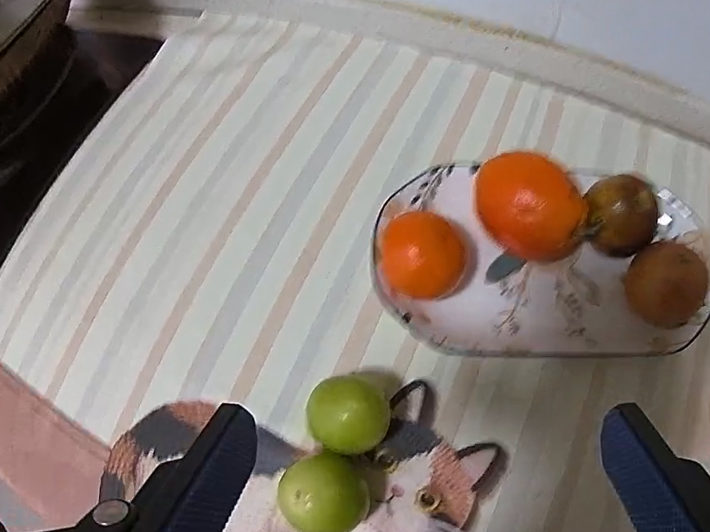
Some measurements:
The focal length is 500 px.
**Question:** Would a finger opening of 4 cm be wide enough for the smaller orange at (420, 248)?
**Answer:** No

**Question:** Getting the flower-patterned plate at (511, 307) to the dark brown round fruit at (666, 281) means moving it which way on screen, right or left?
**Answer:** Right

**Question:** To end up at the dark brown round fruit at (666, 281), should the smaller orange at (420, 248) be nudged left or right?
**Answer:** Right

